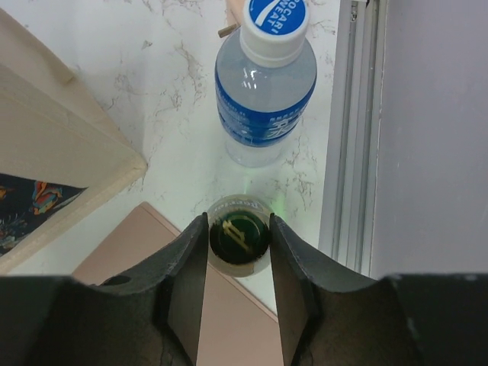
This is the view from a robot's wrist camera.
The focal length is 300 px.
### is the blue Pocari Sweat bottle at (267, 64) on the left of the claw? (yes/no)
No.

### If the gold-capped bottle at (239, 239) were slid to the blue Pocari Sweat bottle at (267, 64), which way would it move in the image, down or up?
Up.

